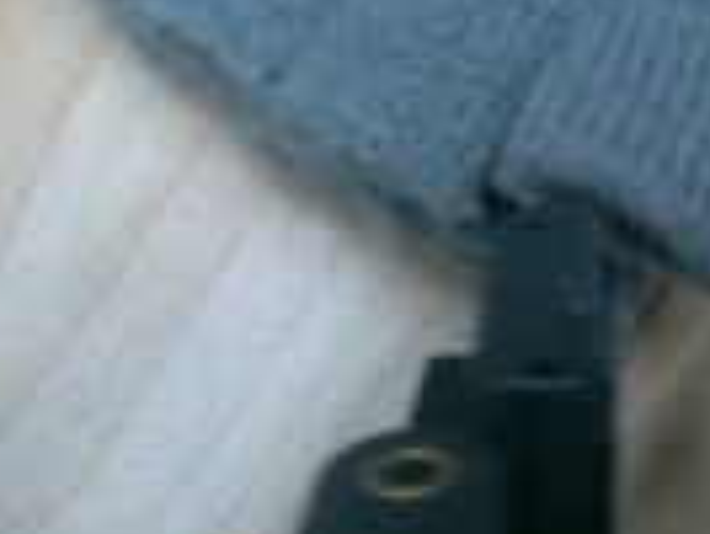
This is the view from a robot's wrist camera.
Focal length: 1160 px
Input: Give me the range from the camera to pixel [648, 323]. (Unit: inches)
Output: 4.8 inches.
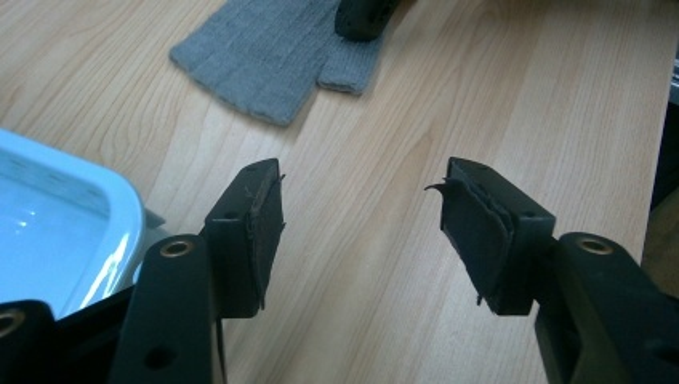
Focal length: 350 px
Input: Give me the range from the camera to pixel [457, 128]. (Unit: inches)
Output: 7.9 inches.
